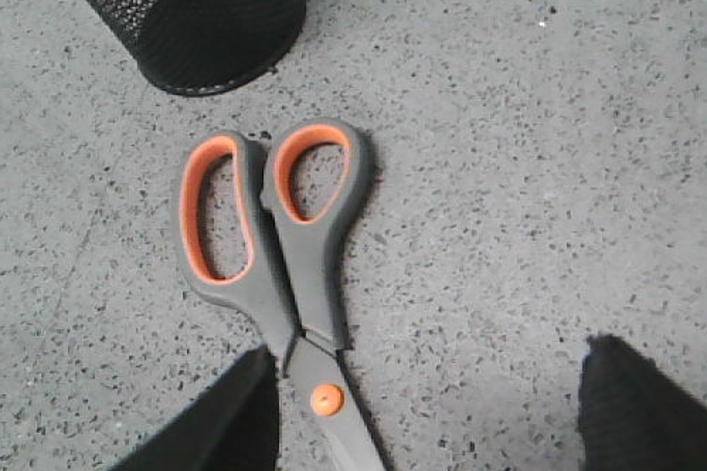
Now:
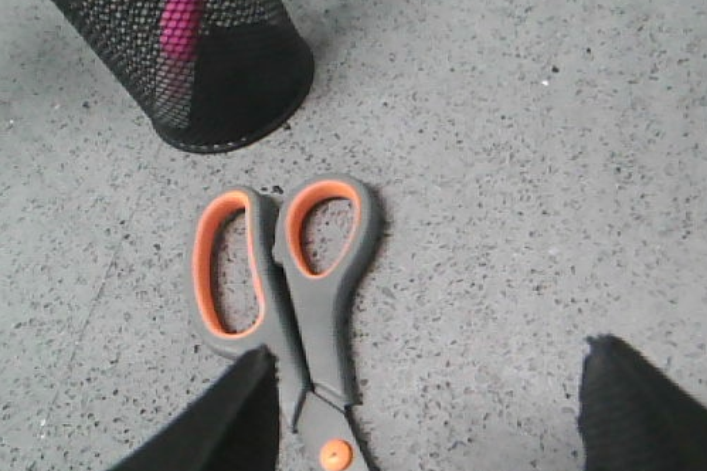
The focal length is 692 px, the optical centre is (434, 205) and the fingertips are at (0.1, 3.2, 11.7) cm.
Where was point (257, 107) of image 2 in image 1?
[245, 50]
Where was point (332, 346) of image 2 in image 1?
[322, 292]
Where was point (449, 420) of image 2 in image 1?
[441, 365]
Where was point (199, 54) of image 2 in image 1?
out of view
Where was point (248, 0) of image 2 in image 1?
out of view
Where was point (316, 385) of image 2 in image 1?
[307, 330]
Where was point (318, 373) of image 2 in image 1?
[308, 318]
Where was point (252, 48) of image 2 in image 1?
out of view
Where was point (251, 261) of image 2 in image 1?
[239, 208]
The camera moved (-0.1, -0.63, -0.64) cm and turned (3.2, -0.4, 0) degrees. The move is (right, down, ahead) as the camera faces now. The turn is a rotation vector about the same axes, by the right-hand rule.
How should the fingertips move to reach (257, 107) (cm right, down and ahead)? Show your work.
In image 1: (245, 50)
Lens distortion: small, but there's too little parallax to triangulate reliably
Estimated depth ~ 30.8 cm
Right of the camera = (x - centre x) * depth / focal length = (257 - 434) * 30.8 / 692 = -7.9 cm
Down from the camera = (y - centre y) * depth / focal length = (107 - 205) * 30.8 / 692 = -4.4 cm
From the fingertips = (right, down, depth) - fingertips = (-7.9, -4.4, 30.8) - (0.1, 3.2, 11.7) = (-8.0, -7.6, 19.1) cm
Between the fingers? no
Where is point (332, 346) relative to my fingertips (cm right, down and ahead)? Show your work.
In image 1: (322, 292)
Lens distortion: small
Without the rotation = (322, 292) rotated by (-3.2, 0.4, 0) degrees = (326, 331)
Parallax in y = 331 - 346 = -15 px
Pixels from centre = 331 - 205 = 126 px
Depth = (focal length * move down - pixels from centre * move ahead) / parallax = (692 * (-0.63) - 126 * (-0.64)) / (-15) = (-435.96 - (-80.64)) / (-15) = -355.32 / (-15) = 23.7 cm
Right of the camera = (x - centre x) * depth / focal length = (332 - 434) * 23.7 / 692 = -3.5 cm
Down from the camera = (y - centre y) * depth / focal length = (346 - 205) * 23.7 / 692 = 4.8 cm
From the fingertips = (right, down, depth) - fingertips = (-3.5, 4.8, 23.7) - (0.1, 3.2, 11.7) = (-3.6, 1.6, 12.0) cm
Between the fingers? no
